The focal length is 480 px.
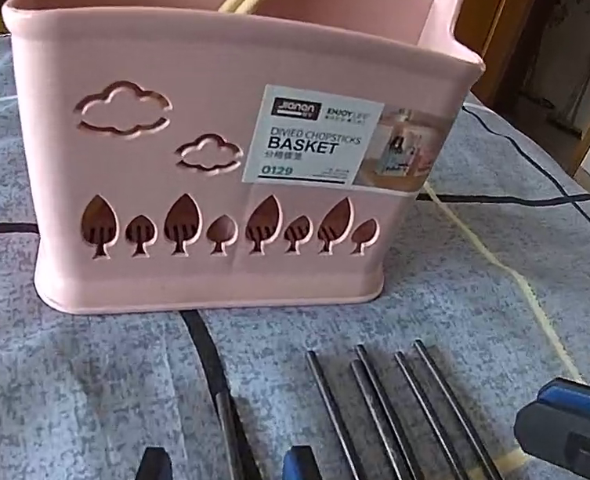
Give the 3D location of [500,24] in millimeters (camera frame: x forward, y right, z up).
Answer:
(1563, 776, 828)

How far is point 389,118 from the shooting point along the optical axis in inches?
5.82

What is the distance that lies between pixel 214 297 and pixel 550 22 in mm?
3630

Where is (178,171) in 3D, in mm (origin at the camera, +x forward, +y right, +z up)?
(141, -34, 21)

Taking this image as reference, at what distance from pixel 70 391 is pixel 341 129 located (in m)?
0.116

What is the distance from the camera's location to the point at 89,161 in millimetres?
130

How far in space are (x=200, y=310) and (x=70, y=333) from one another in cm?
4.9

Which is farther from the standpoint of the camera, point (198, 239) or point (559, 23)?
point (559, 23)

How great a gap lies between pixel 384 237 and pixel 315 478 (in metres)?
0.109

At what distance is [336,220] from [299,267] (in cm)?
2.3

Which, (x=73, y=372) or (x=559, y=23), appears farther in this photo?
(x=559, y=23)

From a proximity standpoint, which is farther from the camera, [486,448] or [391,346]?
[391,346]

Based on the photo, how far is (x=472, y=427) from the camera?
16.1cm

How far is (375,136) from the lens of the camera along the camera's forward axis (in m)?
0.151

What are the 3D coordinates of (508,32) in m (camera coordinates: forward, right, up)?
(1.600, 0.823, 0.819)

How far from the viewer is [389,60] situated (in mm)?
132

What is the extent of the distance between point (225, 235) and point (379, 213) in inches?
2.24

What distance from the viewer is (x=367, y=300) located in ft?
0.667

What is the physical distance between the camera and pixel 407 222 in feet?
0.838

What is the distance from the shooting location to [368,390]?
0.164m

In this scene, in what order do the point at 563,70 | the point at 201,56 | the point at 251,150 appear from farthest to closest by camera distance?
1. the point at 563,70
2. the point at 251,150
3. the point at 201,56

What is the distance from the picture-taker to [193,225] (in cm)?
15.9

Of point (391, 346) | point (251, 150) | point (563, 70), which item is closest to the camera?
point (251, 150)
